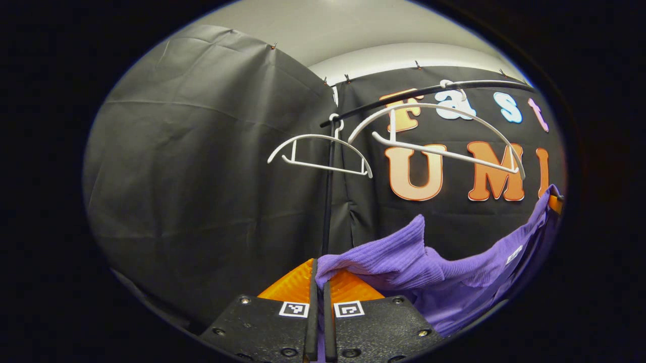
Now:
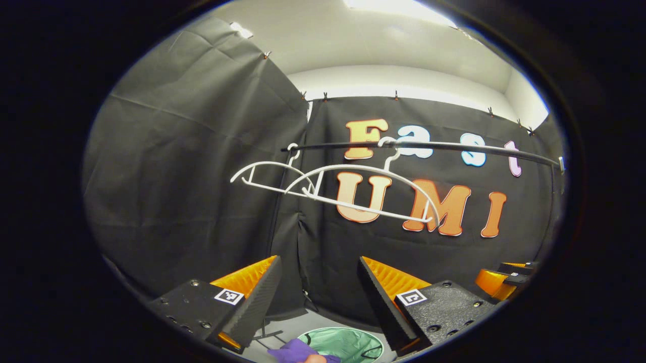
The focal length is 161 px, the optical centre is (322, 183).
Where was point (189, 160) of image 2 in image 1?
[213, 152]
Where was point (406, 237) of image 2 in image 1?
[472, 210]
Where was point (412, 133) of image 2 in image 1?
[449, 97]
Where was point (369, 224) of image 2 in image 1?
[431, 201]
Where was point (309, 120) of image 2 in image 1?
[338, 103]
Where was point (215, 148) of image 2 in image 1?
[242, 137]
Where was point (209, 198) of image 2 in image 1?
[245, 194]
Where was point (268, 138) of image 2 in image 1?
[300, 124]
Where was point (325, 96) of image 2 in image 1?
[347, 78]
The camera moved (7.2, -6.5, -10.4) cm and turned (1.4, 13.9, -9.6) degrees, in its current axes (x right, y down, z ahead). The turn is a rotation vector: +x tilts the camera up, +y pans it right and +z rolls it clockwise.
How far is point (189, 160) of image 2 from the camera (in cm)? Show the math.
Same point in image 1: (213, 152)
Lens distortion: too large to triangulate
Depth by eye ≈ 41.2 cm
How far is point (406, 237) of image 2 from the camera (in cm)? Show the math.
Same point in image 1: (472, 210)
Lens distortion: too large to triangulate
Depth by eye ≈ 73.0 cm
